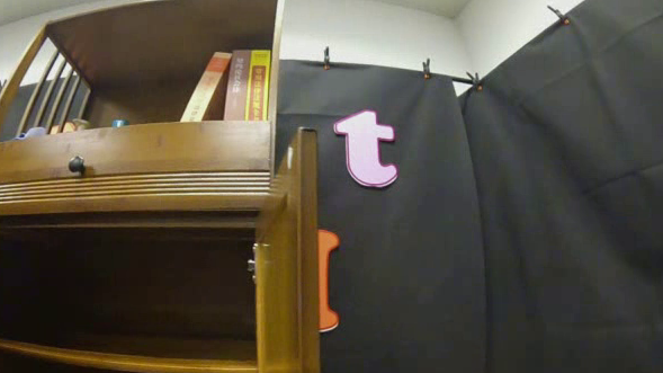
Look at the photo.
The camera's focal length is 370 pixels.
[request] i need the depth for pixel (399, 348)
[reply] 927 mm
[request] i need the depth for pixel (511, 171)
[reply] 1068 mm
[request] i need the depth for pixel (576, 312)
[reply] 684 mm
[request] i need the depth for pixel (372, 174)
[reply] 1143 mm
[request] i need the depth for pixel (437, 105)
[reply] 1328 mm
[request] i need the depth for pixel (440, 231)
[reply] 1090 mm
